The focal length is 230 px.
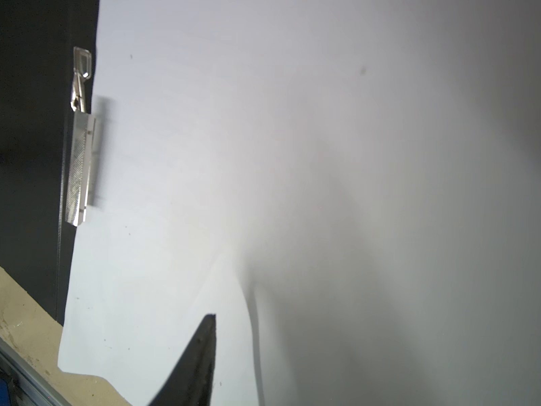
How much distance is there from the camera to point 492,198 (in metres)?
0.10

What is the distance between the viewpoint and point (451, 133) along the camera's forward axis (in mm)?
94

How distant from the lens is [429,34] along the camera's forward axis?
0.09 meters

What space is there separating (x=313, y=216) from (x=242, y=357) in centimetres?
9.9

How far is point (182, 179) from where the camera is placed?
123 mm

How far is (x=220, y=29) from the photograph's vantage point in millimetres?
104

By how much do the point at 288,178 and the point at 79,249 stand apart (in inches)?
6.82

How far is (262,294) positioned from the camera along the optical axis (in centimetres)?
13.0

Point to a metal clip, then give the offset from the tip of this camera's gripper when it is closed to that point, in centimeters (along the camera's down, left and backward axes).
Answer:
[79, 168], offset (-7.1, 11.5, -4.4)

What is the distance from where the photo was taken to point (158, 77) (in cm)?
11.6

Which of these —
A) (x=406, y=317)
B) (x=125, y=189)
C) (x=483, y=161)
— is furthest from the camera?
(x=125, y=189)

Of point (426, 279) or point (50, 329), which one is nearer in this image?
point (426, 279)

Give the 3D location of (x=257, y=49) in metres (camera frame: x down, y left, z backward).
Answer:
(-0.065, 0.006, -0.102)

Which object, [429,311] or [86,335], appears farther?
[86,335]

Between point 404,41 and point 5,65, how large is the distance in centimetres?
27.4

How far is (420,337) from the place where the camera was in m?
0.11

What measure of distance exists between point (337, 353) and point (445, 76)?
0.13m

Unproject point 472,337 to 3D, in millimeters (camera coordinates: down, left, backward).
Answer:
(55, -87, -108)
